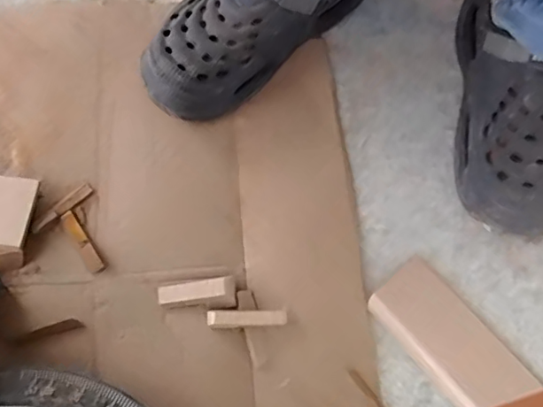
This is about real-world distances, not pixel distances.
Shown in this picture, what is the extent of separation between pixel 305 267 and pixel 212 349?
0.376ft

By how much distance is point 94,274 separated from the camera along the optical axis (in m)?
0.53

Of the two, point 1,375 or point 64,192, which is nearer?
point 1,375

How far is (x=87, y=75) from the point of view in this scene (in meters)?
0.61

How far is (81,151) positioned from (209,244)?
0.543ft

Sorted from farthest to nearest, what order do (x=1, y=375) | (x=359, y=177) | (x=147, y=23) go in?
(x=147, y=23) > (x=359, y=177) > (x=1, y=375)

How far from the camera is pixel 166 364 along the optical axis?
498mm

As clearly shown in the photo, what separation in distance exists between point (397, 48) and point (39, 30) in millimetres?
402

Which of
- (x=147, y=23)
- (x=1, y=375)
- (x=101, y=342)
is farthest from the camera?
(x=147, y=23)

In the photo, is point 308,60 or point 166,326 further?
point 308,60

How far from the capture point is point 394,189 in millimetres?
578

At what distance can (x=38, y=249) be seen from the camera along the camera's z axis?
0.53m

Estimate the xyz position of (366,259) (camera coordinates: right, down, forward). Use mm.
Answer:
(89, 53, 545)

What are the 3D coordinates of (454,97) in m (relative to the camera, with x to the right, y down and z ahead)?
(0.194, -0.112, 0.615)

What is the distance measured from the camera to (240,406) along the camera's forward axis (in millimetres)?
482

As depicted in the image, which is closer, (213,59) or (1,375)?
(1,375)

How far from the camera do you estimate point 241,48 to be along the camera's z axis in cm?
55.8

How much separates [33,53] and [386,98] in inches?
15.42

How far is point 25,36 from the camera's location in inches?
24.59

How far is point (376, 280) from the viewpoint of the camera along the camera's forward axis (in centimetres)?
53.7

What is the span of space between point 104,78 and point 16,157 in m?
0.13

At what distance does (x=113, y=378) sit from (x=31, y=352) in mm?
76

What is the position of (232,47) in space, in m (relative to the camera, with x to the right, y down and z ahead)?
(-0.038, -0.153, 0.555)
